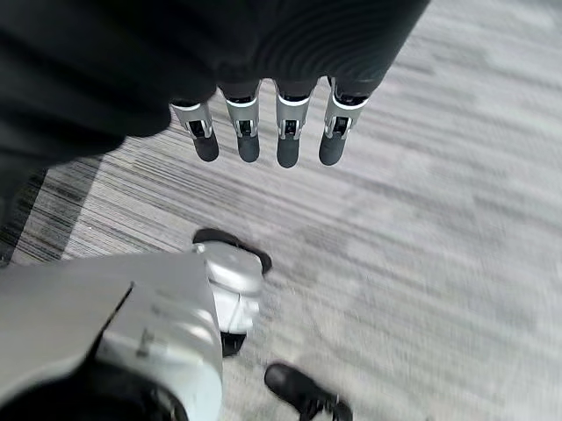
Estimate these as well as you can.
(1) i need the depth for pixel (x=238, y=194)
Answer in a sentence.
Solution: Along the camera's viewing axis, pixel (x=238, y=194) is 60.1 cm out.
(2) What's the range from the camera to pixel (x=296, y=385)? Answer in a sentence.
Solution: Pixel (x=296, y=385) appears at a camera distance of 53.8 cm.
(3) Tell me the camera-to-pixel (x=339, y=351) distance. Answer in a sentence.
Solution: Pixel (x=339, y=351) lies at roughly 54.4 cm from the camera.
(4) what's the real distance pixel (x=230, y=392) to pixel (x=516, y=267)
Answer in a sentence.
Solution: The distance from pixel (x=230, y=392) to pixel (x=516, y=267) is 59.7 cm.
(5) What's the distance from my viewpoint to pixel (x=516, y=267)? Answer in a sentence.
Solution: The depth of pixel (x=516, y=267) is 50.5 cm.
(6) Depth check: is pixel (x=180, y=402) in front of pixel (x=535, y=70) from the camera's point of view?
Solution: Yes.
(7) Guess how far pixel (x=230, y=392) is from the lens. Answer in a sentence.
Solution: The range from the camera to pixel (x=230, y=392) is 56.9 cm.
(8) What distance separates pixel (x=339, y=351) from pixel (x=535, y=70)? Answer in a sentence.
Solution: The direct distance between pixel (x=339, y=351) and pixel (x=535, y=70) works out to 66.6 cm.
